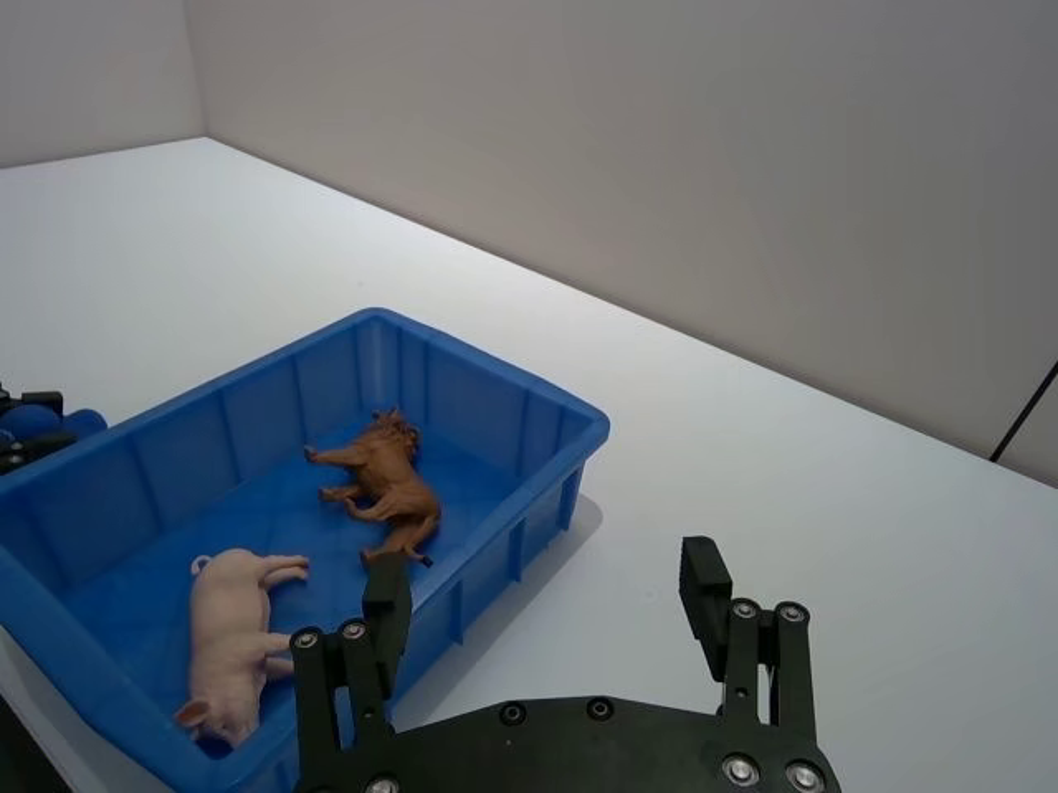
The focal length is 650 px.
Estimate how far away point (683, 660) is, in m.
0.32
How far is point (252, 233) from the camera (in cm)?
64.6
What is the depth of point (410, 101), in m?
0.64
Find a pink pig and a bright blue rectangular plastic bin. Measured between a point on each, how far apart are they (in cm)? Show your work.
Pink pig: at (233, 645), depth ≈ 26.9 cm
Bright blue rectangular plastic bin: at (108, 519), depth ≈ 31.0 cm
Difference in the image plane ≈ 9.1 cm
Depth difference = 31.0 − 26.9 = 4.1 cm
Distance = √(difference in the image plane² + depth difference²) = √(9.1² + 4.1²) = 10.0 cm
